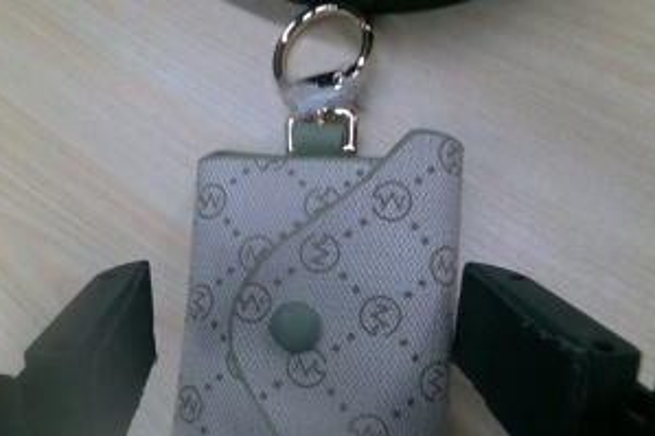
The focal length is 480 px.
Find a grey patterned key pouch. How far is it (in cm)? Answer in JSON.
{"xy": [312, 395], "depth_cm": 9.9}
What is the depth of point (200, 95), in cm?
14.1
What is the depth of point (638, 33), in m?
0.116
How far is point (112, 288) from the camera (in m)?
0.086
